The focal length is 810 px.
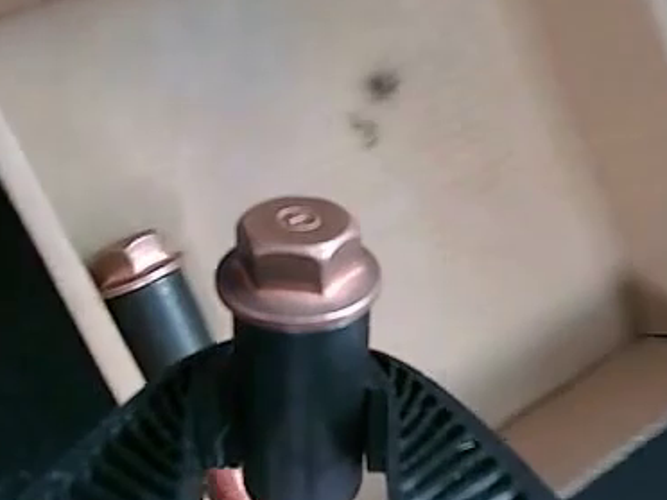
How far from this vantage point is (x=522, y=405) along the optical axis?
24.3cm

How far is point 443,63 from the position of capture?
0.23 meters

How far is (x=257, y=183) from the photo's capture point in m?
0.21

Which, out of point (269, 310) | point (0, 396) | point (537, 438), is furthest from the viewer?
point (537, 438)

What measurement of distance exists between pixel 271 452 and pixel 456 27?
0.15m

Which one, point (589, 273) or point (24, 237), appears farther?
point (589, 273)

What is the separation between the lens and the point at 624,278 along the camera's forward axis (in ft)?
0.83

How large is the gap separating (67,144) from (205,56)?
40 millimetres

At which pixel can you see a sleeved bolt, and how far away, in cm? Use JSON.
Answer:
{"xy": [298, 267], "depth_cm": 10.5}

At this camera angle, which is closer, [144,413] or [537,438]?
[144,413]

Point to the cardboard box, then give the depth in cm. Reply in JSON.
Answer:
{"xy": [547, 79], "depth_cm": 24.2}

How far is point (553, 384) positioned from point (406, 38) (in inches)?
4.36

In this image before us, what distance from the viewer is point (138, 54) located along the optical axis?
0.644 feet

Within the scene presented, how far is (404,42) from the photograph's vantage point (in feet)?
0.74

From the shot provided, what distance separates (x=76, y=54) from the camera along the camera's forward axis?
191 mm

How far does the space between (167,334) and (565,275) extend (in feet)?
0.40

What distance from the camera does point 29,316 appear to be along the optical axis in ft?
0.63

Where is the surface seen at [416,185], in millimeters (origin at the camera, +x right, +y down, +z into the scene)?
(23, -18, 226)

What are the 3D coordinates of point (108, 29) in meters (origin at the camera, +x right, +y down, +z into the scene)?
(-0.054, -0.053, 0.193)
